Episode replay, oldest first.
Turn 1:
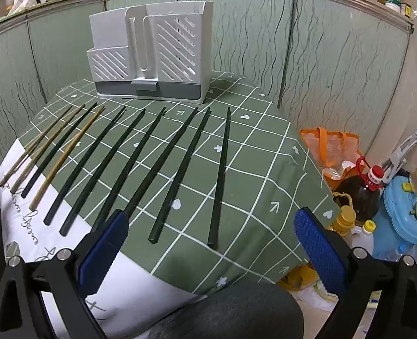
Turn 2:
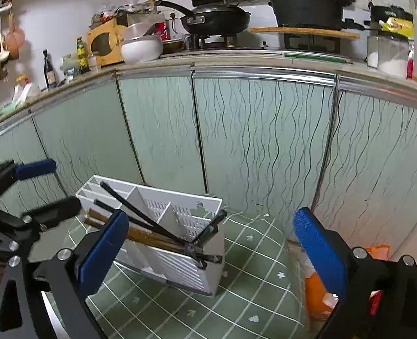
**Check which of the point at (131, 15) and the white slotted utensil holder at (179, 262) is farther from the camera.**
The point at (131, 15)

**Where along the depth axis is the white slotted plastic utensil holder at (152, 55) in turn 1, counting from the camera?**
Roughly 30.2 centimetres

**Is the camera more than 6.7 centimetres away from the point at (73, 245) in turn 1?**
Yes

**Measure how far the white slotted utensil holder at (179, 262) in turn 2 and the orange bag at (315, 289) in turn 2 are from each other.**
Roughly 51.4 centimetres

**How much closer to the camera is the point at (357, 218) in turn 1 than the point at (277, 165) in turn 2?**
18.7 centimetres

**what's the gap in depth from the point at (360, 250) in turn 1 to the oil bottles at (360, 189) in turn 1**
Roughly 37.7 centimetres

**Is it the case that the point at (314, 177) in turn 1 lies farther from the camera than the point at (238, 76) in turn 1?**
No

